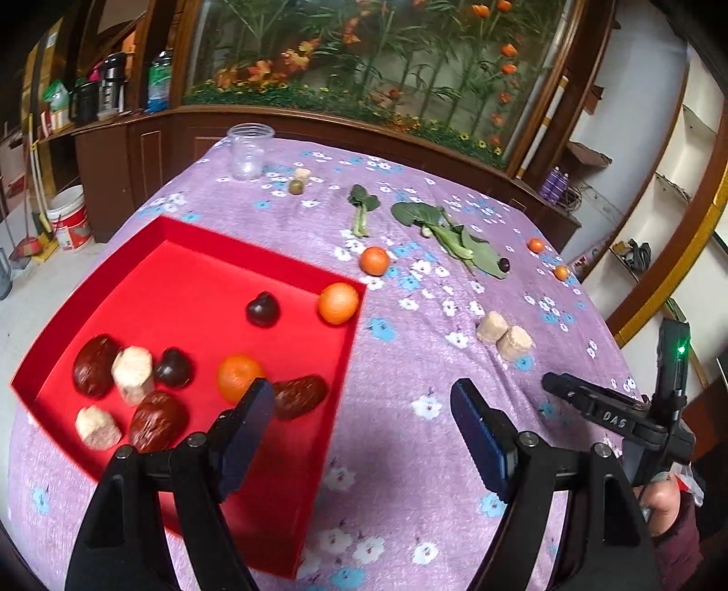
How wide does the hand have to open to take the dark cherry @ (264, 310)?
A: 0.059 m B: 0.028 m
Answer: B: 0.028 m
I want the one farther from the camera, the orange @ (236, 372) or the red tray.
A: the orange B: the red tray
Answer: B: the red tray
what is distance of the dark cherry @ (264, 310) to the camera
A: 0.213 m B: 1.020 m C: 0.467 m D: 2.229 m
Answer: A: 0.213 m
